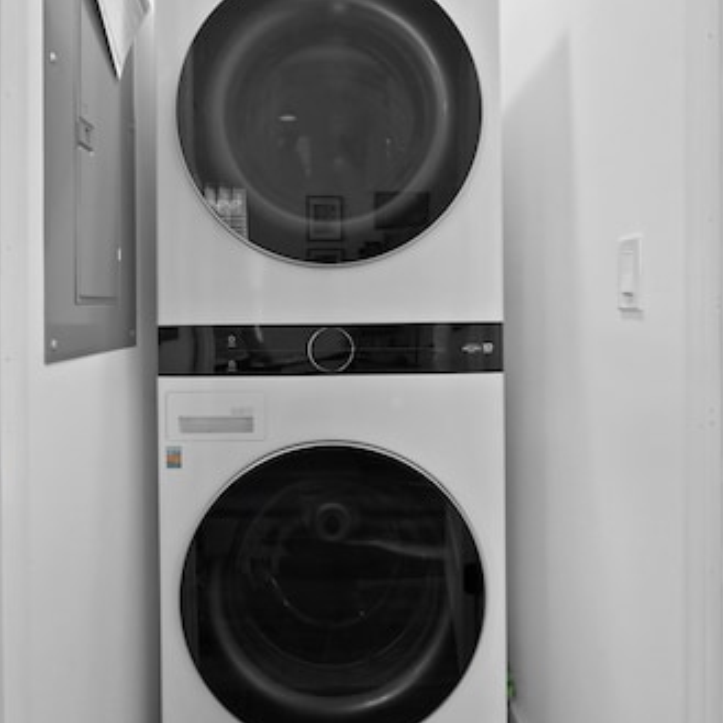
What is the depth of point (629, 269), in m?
1.072
